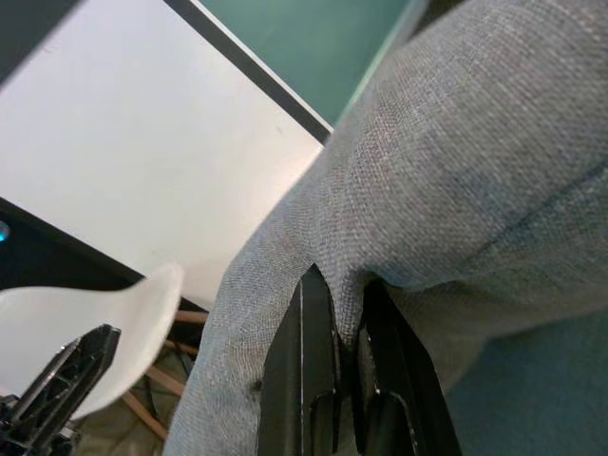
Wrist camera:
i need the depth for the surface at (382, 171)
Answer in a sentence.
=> The camera is 0.075 meters from the surface at (382, 171).
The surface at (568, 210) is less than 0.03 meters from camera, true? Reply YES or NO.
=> NO
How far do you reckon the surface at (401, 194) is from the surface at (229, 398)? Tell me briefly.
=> Just about 0.084 meters.
